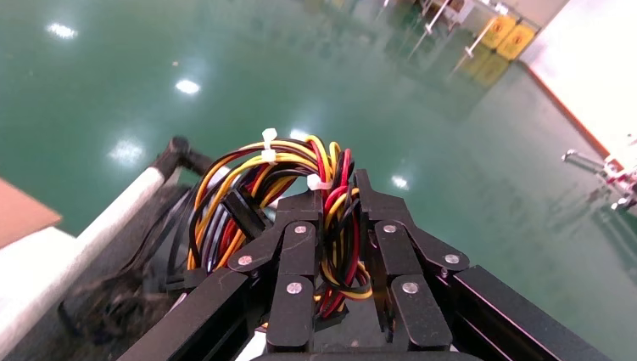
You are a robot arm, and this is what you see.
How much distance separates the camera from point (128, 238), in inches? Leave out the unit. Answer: 16.7
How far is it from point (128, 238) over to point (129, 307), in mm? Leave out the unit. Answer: 85
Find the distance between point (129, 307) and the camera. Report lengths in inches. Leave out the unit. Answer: 14.8
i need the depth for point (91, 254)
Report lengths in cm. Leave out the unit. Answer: 38.5
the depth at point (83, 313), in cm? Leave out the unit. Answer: 35.2
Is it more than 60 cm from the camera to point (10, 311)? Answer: no
